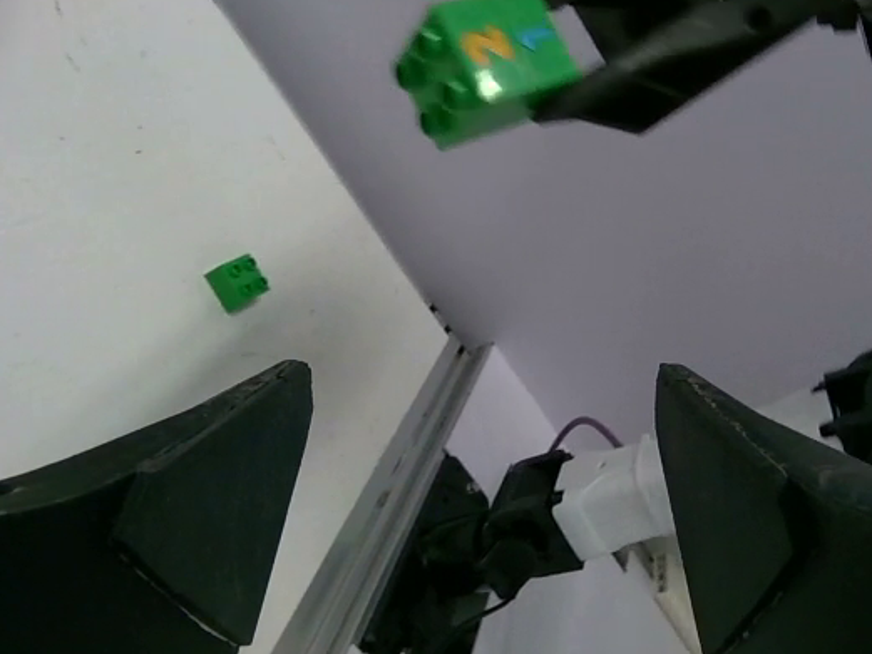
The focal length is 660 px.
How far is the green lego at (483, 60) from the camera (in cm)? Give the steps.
Physical size ~ 4.6 cm
Edges: (411, 95), (555, 26)
Apparent size = sqrt((555 - 411)**2 + (95 - 26)**2) = 160 px
Depth = focal length * physical size / apparent size = 660 * 4.6 / 160 = 19.0 cm
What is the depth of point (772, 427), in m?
0.102
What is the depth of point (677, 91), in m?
0.240
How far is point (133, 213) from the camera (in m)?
0.435
